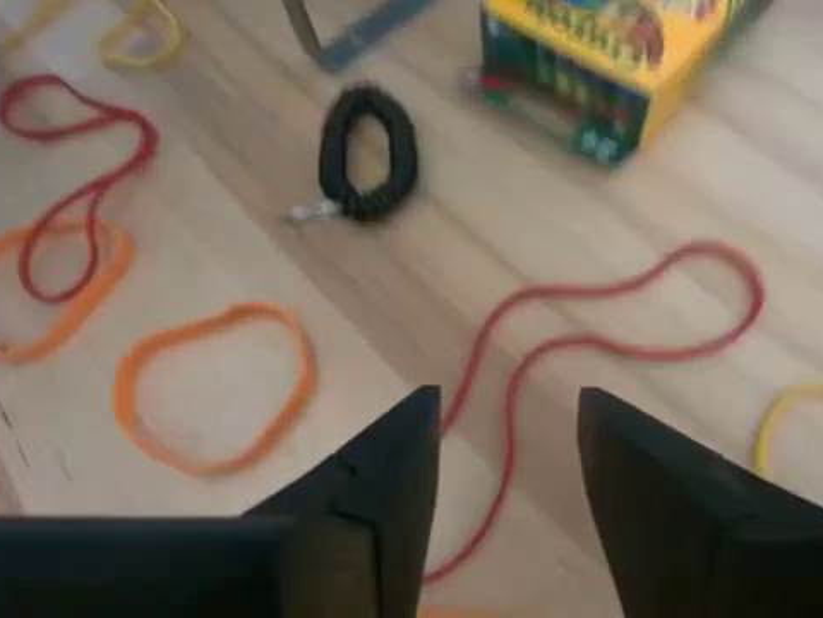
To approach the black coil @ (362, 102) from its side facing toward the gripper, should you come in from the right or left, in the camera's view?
right
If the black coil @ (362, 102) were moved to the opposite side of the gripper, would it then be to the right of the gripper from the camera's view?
yes
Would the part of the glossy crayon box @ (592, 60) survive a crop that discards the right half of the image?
no
